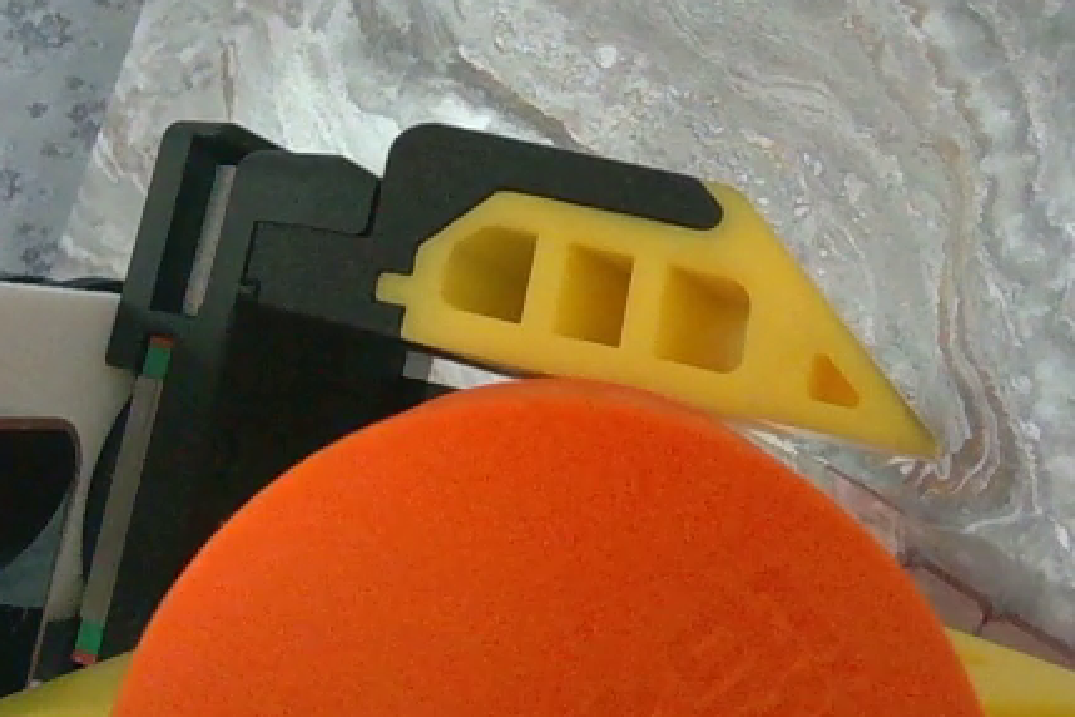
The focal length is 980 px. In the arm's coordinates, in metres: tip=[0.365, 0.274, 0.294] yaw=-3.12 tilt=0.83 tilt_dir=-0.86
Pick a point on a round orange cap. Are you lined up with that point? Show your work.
Round orange cap: pixel (547, 670)
Going straight down, the gripper lands at: (1032, 509)
Gap right in the picture ≈ 0.029 m, after correcting for the viewing angle (in raw pixels, the point is left of the landing spot)
Gap up in the picture ≈ 0.009 m, after correcting for the viewing angle (in raw pixels, the point is below the landing spot)
Picture right, in the arm's axes = (cos(yaw), sin(yaw)) = (cos(-3.12), sin(-3.12)) = (-1.000, -0.022)
Picture up, in the arm's axes = (-sin(yaw), cos(yaw)) = (0.022, -1.000)
Move = gap right * picture right + gap up * picture up = 0.029 * (-1.000, -0.022) + 0.009 * (0.022, -1.000) = (-0.029, -0.010) m
Target = tip + move = (0.365, 0.274) + (-0.029, -0.010) = (0.336, 0.264) m
Distance to move = sqrt((-0.029)^2 + (-0.010)^2) = 0.031 m
Lined up (within 0.02 m)? 0.031 >= 0.02, so no
